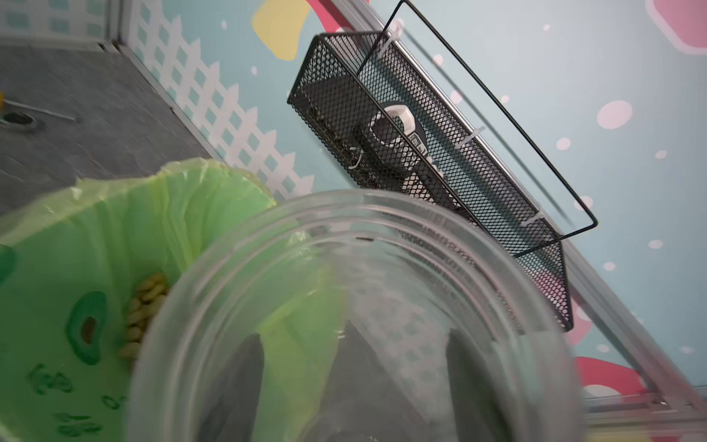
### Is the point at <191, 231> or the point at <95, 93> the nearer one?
Between the point at <191, 231> and the point at <95, 93>, the one more in the foreground is the point at <191, 231>.

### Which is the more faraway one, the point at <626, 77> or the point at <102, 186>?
Comparing the point at <102, 186> and the point at <626, 77>, the more distant object is the point at <626, 77>.

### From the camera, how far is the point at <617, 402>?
Judging by eye, the point at <617, 402> is 42.5 cm from the camera.

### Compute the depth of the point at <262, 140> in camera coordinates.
The distance from the camera to the point at <262, 140> is 56.2 cm.

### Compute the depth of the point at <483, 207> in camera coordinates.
The depth of the point at <483, 207> is 37.8 cm.

